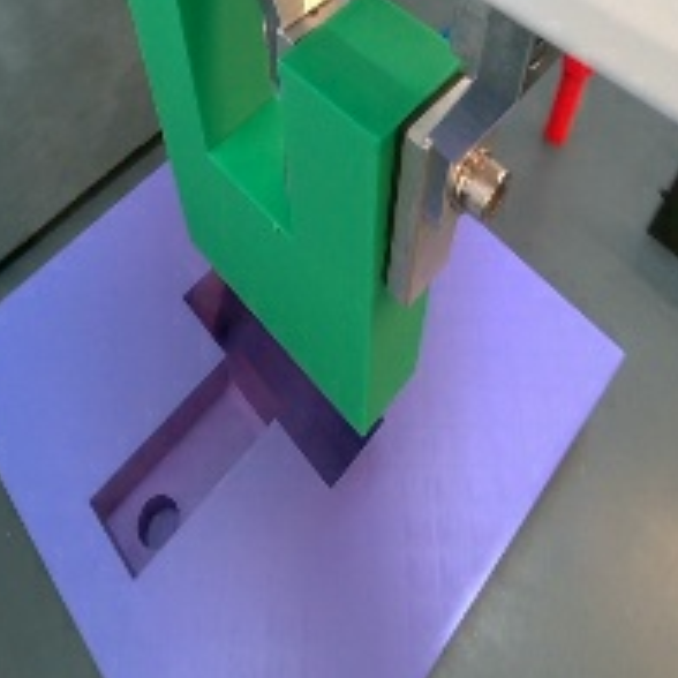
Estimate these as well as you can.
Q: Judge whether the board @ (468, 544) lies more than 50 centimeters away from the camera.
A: Nope
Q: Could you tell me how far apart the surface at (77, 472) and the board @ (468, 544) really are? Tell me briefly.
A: Straight-line distance, the surface at (77, 472) to the board @ (468, 544): 16.5 centimeters.
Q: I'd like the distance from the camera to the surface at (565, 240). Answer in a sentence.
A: The photo places the surface at (565, 240) at a depth of 34.8 centimeters.
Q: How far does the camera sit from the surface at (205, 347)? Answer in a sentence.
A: Relative to the camera, the surface at (205, 347) sits at a depth of 25.4 centimeters.
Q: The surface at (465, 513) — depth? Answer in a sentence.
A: The depth of the surface at (465, 513) is 22.3 centimeters.
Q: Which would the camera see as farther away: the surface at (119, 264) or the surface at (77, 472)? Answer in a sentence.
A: Comparing how far the surface at (119, 264) and the surface at (77, 472) are from the camera, the farther is the surface at (119, 264).
